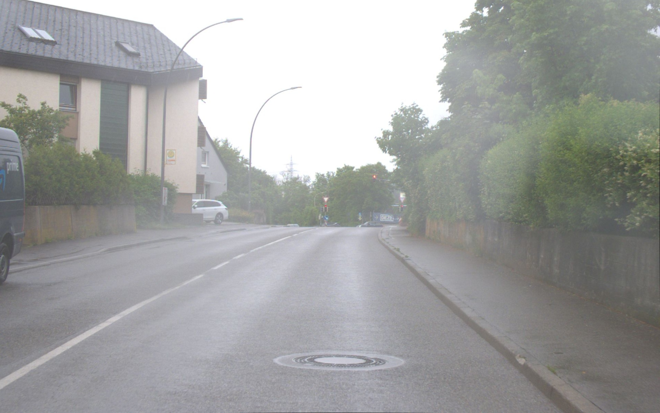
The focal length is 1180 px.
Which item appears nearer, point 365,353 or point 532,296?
point 365,353

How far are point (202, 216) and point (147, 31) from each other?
11.1 meters

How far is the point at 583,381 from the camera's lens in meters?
9.10

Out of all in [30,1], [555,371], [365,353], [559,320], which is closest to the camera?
[555,371]

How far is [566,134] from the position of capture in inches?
641

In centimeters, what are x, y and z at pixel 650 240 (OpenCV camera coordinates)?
(358, 42, 1308)

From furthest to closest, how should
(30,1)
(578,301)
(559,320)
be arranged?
(30,1) → (578,301) → (559,320)

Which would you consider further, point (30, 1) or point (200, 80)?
point (200, 80)

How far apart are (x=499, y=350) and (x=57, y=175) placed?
23.9 metres

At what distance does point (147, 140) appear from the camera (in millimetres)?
60538

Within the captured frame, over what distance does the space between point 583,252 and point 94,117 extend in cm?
4410

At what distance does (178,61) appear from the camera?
208 feet

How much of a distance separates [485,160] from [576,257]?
9253 mm

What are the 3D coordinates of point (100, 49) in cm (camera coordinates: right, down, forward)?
(-1150, -771, 5968)

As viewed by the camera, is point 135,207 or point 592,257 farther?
point 135,207

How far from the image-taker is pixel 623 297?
14.0 m

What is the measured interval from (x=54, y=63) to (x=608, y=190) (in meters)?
44.6

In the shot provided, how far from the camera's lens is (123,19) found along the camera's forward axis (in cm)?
6556

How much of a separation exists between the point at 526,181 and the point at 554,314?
271 inches

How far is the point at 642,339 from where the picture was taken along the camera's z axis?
1133cm

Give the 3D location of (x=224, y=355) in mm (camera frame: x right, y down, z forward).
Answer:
(-959, 1409, 10901)

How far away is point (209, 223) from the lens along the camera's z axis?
63491 millimetres

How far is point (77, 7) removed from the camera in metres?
63.5
